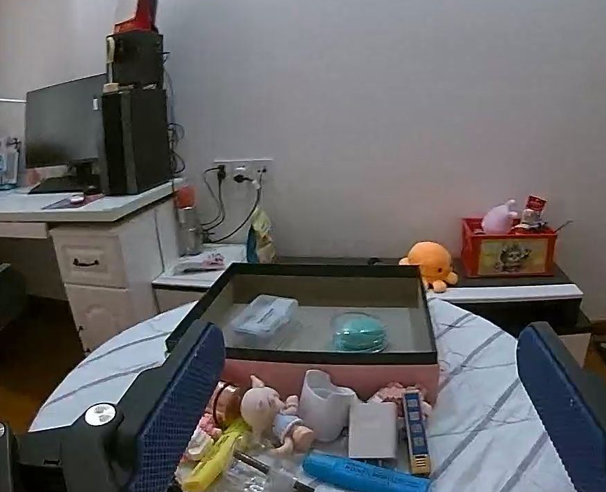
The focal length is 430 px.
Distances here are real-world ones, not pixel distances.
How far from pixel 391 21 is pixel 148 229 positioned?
1.146 meters

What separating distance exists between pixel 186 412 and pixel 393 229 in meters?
1.576

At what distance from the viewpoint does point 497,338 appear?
481 millimetres

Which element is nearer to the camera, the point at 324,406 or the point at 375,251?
the point at 324,406

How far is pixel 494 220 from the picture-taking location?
1381 millimetres

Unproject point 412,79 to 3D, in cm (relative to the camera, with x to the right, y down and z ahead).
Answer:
(39.0, -60.8, 143.1)

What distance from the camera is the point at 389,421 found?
1.072ft

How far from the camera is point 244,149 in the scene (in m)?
1.633

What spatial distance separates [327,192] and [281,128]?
0.985 feet

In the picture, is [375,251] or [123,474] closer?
[123,474]

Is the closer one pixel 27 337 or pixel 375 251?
pixel 375 251

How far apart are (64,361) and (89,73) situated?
129.1 cm

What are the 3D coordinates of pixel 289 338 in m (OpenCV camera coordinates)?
(-0.018, 0.115, 0.524)

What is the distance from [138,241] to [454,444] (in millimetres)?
1256

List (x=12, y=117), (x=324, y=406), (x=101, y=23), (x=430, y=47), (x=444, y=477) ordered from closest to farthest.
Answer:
1. (x=444, y=477)
2. (x=324, y=406)
3. (x=430, y=47)
4. (x=101, y=23)
5. (x=12, y=117)

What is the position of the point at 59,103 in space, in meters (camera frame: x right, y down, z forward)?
(-1.082, -0.582, 1.563)

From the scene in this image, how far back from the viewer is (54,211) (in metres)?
1.262

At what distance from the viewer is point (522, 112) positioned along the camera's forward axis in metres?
1.387

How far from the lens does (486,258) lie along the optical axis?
1.364 m

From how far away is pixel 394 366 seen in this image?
38.5cm

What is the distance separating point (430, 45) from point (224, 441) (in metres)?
1.471

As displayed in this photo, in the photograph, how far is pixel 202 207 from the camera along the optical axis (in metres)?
1.724

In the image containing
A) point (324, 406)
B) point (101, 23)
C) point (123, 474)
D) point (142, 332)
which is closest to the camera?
point (123, 474)
